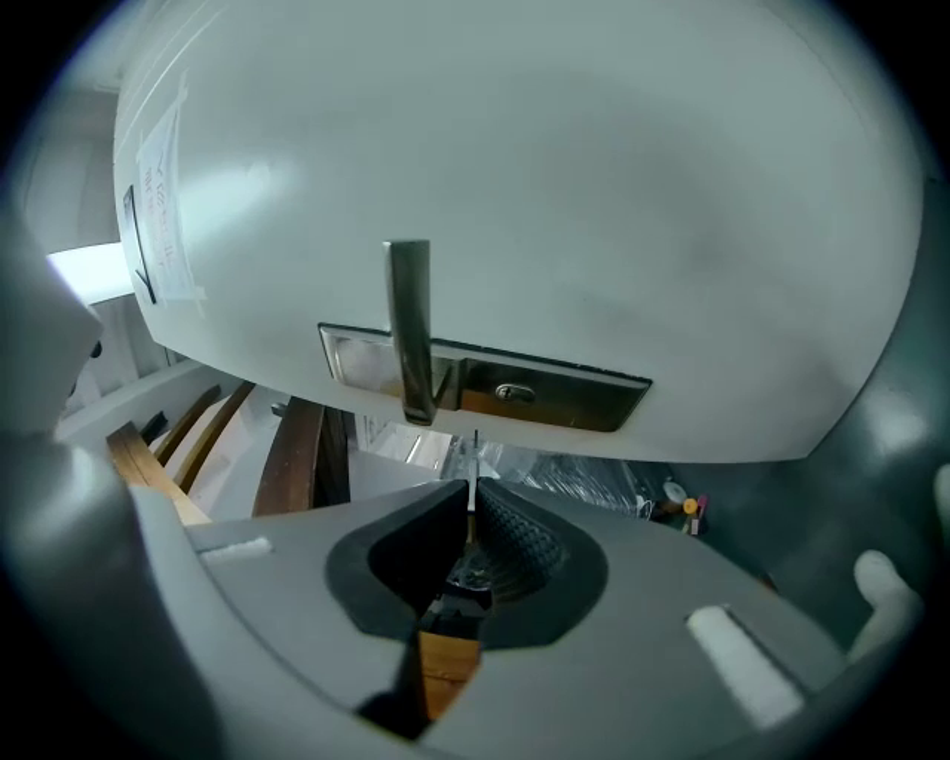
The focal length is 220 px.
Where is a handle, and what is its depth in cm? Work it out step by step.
Position in the image: (408, 330)
Edges: (392, 334), (429, 332)
Size in the image = √((429 − 392)² + (334 − 332)²) = 37 px
Real size ≈ 2.1 cm
Depth = focal length × real size / size in the image = 220 × 2.1 / 37 = 12.5 cm
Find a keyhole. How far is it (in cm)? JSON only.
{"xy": [515, 394], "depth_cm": 19.7}
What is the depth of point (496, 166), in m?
0.105
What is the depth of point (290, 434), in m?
0.785
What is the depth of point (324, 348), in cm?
20.7
